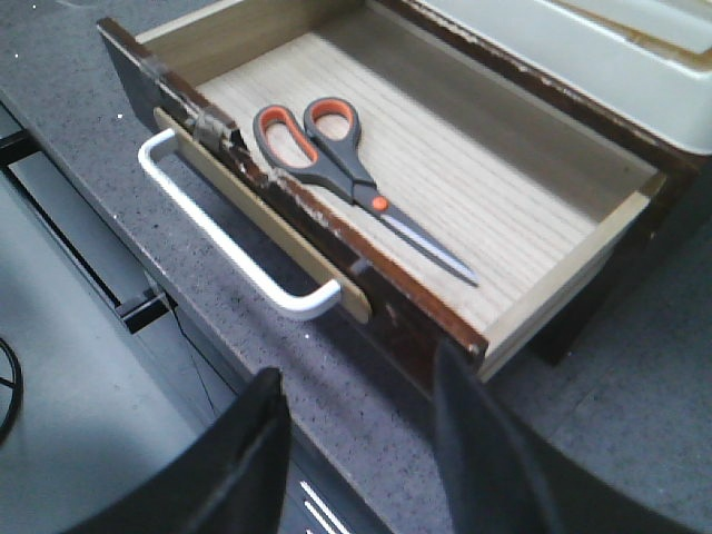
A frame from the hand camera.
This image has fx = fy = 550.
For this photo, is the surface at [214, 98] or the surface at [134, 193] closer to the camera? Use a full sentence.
Comparing the surface at [214, 98] and the surface at [134, 193], the smaller distance from the camera belongs to the surface at [214, 98].
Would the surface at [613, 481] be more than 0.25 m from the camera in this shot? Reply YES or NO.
YES
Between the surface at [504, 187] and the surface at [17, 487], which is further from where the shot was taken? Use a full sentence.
Between the surface at [17, 487] and the surface at [504, 187], the greater distance from the camera belongs to the surface at [17, 487].
